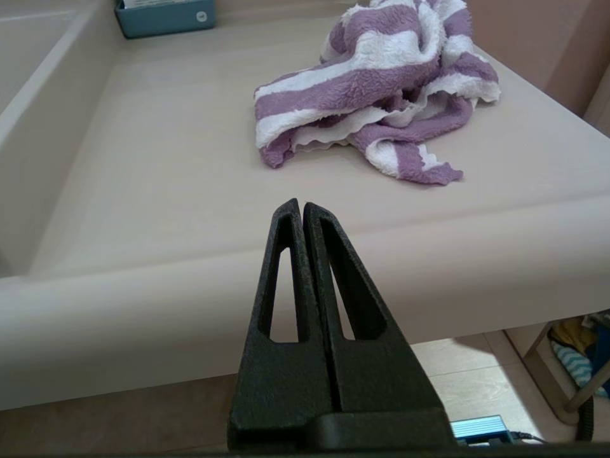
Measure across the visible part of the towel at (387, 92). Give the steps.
Real size ~ 18.5 cm
Endpoints: (255, 92), (500, 92)
Size in pixels = 500 - 255 = 245 px
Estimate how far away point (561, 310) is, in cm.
25.4
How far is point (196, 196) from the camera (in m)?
0.261
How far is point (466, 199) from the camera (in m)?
0.244
